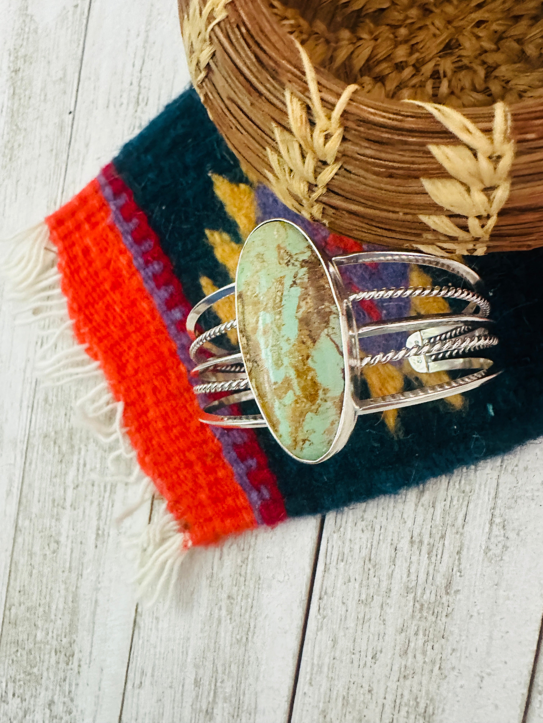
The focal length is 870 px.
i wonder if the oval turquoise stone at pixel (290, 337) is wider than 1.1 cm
yes

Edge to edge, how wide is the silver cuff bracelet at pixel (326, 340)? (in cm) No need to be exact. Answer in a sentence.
The real width of the silver cuff bracelet at pixel (326, 340) is roughly 6 cm.

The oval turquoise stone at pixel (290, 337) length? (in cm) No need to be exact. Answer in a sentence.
At full length, the oval turquoise stone at pixel (290, 337) measures close to 5 cm.

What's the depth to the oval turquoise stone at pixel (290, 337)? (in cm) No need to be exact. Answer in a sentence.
The estimated depth of the oval turquoise stone at pixel (290, 337) from the camera is 19 cm.

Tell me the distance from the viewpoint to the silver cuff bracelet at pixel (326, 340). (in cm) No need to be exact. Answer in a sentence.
Relative to the camera, the silver cuff bracelet at pixel (326, 340) sits at a depth of 18 cm.

